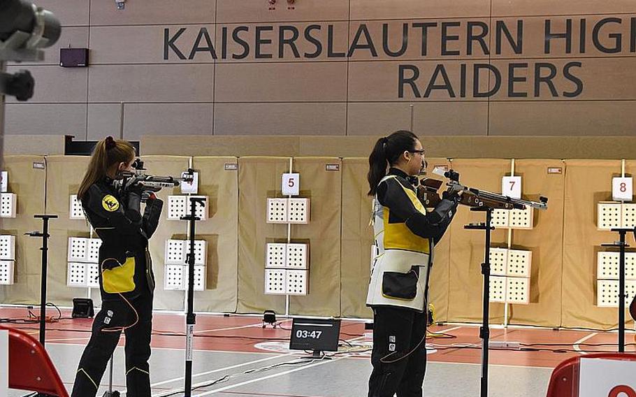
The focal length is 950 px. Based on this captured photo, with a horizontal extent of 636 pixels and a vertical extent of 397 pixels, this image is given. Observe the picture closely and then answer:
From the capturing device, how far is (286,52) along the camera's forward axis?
45.5ft

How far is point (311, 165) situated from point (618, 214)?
3.87 metres

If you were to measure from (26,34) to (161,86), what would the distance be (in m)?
12.5

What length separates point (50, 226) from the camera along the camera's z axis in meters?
13.1

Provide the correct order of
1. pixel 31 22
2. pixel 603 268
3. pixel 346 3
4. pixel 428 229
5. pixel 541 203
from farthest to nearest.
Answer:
pixel 346 3, pixel 603 268, pixel 541 203, pixel 428 229, pixel 31 22

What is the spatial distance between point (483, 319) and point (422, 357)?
1257mm

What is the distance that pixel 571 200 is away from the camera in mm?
11688

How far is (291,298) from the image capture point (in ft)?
41.1

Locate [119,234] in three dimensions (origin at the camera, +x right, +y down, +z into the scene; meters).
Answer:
(-1.05, 0.19, 5.00)

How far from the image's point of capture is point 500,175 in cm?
1183

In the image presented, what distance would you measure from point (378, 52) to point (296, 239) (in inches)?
121

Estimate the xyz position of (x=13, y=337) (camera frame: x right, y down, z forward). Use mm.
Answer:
(-1004, 458, 3127)

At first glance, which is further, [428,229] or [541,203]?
[541,203]

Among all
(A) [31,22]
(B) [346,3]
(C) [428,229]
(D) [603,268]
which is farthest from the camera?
(B) [346,3]

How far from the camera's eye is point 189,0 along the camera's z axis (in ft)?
46.5

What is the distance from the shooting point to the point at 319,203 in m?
12.4

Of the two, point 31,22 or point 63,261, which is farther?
point 63,261

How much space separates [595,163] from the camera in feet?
38.0

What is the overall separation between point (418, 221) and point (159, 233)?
864 cm

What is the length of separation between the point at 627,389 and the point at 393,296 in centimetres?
172

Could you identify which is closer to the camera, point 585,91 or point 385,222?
point 385,222

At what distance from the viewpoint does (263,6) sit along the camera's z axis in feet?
45.7

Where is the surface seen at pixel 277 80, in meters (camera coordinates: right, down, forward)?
(-0.60, -1.74, 13.91)
